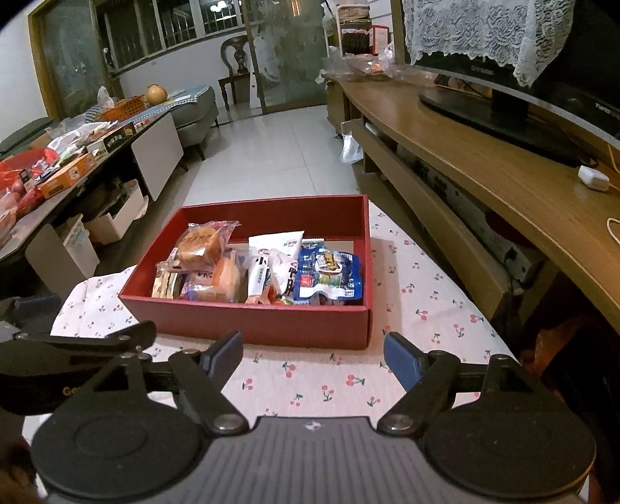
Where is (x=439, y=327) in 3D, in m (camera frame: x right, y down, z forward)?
(0.138, 0.061, 0.288)

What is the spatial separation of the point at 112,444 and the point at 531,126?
0.680m

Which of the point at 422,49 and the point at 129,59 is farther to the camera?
the point at 129,59

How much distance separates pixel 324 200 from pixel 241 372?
234 mm

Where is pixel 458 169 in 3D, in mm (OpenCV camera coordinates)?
(173, -120, 295)

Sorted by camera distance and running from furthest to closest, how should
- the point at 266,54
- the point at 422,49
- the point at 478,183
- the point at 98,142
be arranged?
1. the point at 266,54
2. the point at 98,142
3. the point at 422,49
4. the point at 478,183

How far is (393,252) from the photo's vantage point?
380mm

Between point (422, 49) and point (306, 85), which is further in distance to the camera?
point (306, 85)

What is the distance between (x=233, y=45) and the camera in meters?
2.644

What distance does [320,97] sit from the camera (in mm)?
2333

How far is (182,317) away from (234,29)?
3.821m

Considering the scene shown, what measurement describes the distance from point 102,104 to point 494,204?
1980 mm

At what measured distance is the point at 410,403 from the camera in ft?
0.208

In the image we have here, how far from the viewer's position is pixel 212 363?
0.306 ft

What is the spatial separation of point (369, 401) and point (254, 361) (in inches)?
4.88

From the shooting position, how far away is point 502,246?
0.302m

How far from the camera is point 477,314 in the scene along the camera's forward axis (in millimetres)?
291

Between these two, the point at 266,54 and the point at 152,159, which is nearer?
the point at 152,159

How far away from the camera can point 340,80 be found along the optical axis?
3.136ft

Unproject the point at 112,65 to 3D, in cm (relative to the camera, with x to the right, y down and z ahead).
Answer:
(-266.2, -272.7, 238.5)

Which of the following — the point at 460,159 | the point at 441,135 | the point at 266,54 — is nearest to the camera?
the point at 460,159

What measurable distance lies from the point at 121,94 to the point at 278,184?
3.377m

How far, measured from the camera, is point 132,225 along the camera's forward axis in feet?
2.829
